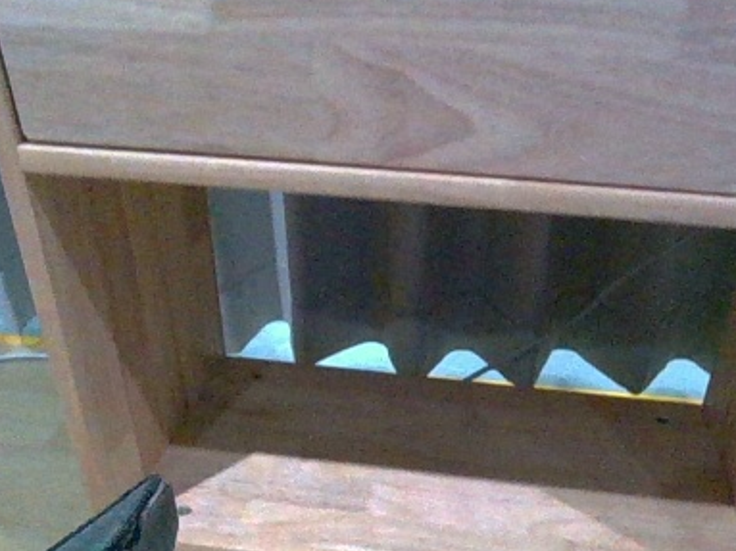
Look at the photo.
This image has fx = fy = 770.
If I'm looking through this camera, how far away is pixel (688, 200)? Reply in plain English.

Approximately 0.430 meters.

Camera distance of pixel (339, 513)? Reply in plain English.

I'd estimate 0.699 meters.

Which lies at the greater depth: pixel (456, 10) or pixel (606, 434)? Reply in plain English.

The farther one is pixel (606, 434).

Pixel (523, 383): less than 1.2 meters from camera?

Yes.

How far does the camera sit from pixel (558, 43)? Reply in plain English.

That's 0.408 meters.

